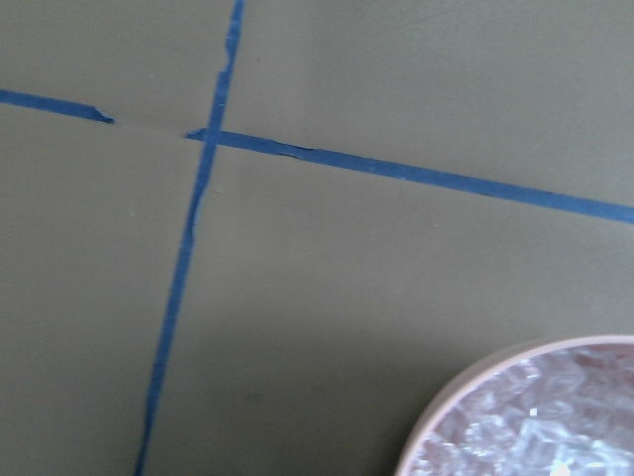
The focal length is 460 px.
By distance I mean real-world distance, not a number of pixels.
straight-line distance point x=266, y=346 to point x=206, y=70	19.7 centimetres
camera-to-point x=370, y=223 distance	30.9 centimetres
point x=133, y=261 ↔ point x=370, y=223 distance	17.2 centimetres
